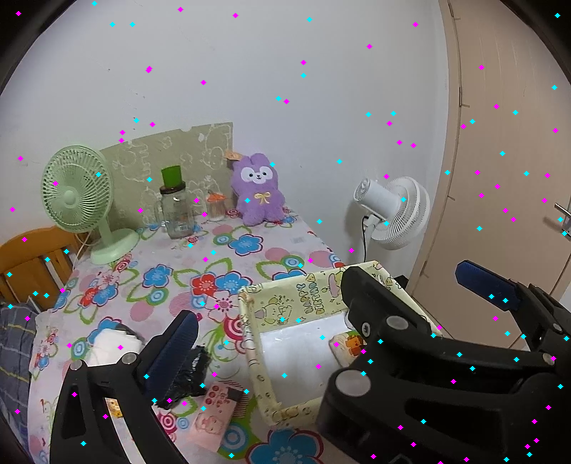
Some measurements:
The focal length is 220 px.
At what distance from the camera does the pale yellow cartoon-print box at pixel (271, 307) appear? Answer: It's roughly 27.5 cm from the lens.
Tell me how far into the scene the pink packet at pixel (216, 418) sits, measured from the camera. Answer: Maybe 19.0 cm.
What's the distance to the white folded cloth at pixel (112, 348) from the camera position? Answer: About 18.7 cm.
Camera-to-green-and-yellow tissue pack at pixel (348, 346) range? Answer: About 25.1 cm.
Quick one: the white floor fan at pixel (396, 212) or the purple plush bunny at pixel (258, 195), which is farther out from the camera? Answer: Probably the white floor fan.
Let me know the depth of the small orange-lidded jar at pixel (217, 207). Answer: 60.9 cm, roughly.
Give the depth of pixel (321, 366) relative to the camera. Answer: 26.0 cm from the camera.
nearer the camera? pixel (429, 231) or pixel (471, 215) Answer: That would be pixel (471, 215).
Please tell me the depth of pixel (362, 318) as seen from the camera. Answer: It's 7.3 cm away.
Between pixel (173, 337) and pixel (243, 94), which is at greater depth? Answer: Farther: pixel (243, 94)
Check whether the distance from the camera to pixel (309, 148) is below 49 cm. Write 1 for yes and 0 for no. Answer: 0
